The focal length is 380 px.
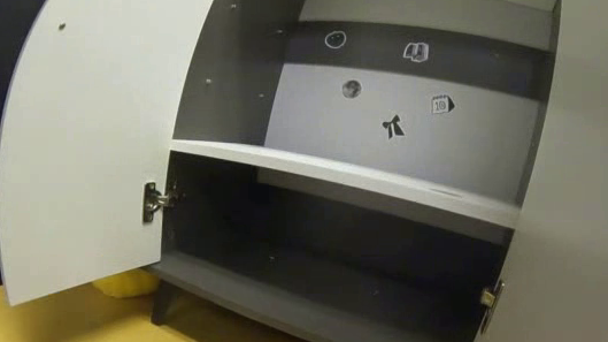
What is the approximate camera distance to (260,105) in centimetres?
68.7

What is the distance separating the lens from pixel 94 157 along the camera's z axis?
0.397 metres

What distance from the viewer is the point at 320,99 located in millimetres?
686

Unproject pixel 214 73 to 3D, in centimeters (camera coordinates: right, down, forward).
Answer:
(-14.5, -18.2, 55.9)

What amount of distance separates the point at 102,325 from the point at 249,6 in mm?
640

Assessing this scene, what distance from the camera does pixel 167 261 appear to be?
51.7cm

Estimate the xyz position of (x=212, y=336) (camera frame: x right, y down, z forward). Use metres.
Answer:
(-0.156, 0.284, 0.511)

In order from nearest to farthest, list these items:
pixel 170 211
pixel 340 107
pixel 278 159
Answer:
pixel 278 159, pixel 170 211, pixel 340 107

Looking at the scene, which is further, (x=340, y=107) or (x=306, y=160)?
(x=340, y=107)

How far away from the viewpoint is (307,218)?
0.671m

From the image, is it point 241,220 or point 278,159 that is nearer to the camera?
point 278,159

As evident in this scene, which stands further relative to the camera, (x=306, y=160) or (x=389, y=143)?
(x=389, y=143)

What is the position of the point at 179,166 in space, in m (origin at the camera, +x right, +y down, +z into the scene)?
(-0.186, -0.015, 0.531)

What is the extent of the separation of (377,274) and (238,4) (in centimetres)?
59.0

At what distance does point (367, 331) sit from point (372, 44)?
55.5 centimetres

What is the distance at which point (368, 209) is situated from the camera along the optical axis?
623mm

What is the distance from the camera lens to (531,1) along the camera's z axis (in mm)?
511

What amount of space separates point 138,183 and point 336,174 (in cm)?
26.7

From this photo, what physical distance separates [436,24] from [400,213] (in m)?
0.404

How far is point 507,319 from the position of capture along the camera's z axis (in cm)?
24.0

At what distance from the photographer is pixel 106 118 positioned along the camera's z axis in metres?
0.402

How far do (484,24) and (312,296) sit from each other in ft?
1.987

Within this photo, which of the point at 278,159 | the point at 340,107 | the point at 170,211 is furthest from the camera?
the point at 340,107
